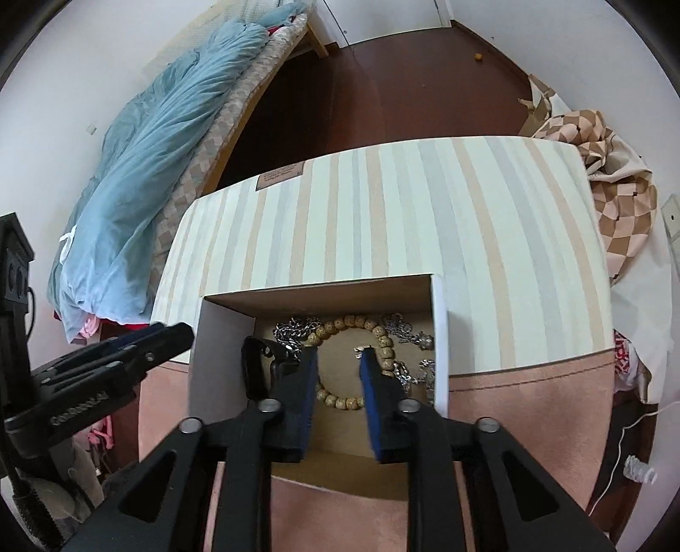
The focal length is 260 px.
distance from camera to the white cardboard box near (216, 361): 7.8in
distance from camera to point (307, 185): 11.4in
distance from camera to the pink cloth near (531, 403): 5.4in
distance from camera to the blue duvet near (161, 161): 15.5in
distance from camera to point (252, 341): 9.0in
